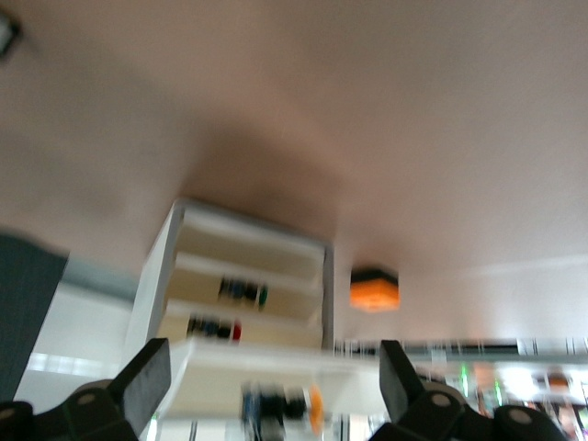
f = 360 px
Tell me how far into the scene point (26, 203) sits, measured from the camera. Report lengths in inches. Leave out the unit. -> 23.3
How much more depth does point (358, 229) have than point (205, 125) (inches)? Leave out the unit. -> 7.5
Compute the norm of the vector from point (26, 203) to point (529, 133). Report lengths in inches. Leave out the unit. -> 28.7
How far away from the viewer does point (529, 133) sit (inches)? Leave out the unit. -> 14.0
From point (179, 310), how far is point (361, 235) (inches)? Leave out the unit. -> 12.1
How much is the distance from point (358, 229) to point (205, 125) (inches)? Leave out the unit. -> 11.8
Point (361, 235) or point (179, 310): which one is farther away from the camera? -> point (361, 235)
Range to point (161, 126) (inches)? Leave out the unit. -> 15.4
